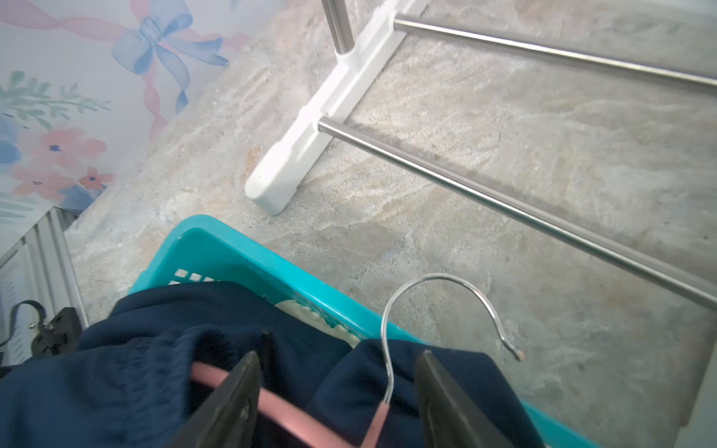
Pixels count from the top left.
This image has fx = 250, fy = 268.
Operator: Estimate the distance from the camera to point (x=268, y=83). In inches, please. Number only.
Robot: 15.4
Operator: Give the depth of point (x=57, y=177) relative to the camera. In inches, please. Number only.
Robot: 16.9
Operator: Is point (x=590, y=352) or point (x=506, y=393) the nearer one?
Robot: point (x=506, y=393)
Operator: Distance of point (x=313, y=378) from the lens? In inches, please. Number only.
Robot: 5.4
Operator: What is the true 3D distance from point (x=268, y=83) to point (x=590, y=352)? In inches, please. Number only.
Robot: 18.5
